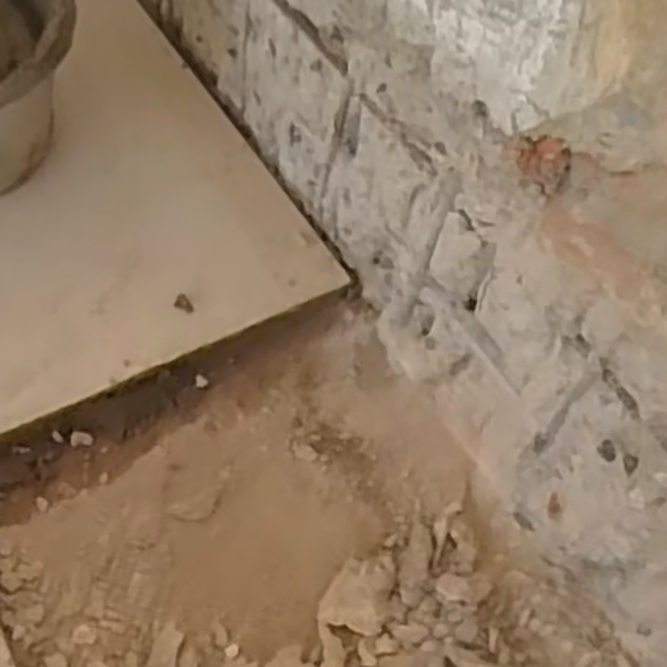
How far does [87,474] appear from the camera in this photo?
786 mm

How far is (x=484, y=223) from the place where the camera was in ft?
2.277

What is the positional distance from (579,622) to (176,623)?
310 mm

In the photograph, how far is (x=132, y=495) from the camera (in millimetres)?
782

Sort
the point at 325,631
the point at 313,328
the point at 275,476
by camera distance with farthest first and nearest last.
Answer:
the point at 313,328 > the point at 275,476 > the point at 325,631

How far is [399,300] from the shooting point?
0.838m

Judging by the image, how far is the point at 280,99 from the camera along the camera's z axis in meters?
0.896

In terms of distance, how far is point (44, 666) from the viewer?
2.259 feet

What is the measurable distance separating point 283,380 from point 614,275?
1.129ft

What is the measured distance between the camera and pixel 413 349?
84.4 cm

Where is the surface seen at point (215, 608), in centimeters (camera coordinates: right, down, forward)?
(-9.4, 22.0, 73.1)

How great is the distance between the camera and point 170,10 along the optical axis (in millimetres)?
1056

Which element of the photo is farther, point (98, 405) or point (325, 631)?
point (98, 405)

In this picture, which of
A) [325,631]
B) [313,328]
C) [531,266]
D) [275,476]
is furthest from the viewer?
[313,328]

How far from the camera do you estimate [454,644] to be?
70.1 centimetres

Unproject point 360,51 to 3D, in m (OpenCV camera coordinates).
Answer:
(0.020, -0.225, 0.760)

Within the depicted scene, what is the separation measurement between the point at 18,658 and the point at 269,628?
195 mm

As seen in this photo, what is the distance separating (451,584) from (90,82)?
67.2 cm

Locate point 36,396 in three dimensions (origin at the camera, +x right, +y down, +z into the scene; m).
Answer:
(-0.259, 0.055, 0.793)

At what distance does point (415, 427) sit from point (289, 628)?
8.26 inches

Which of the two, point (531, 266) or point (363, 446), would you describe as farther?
point (363, 446)

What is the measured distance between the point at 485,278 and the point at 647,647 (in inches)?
11.58

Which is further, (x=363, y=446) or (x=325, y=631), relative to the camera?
(x=363, y=446)
